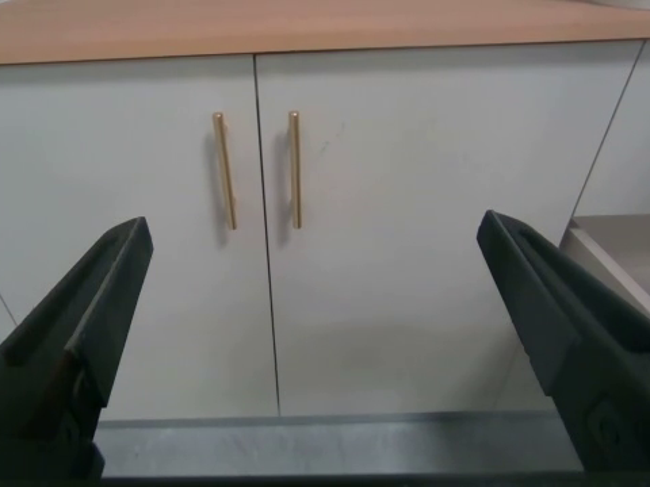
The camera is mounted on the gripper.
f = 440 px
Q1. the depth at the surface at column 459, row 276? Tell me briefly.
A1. 64.9 cm.

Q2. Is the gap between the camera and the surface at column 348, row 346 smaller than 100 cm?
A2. Yes.

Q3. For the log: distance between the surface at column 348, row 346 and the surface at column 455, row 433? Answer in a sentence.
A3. I get 37.0 cm.

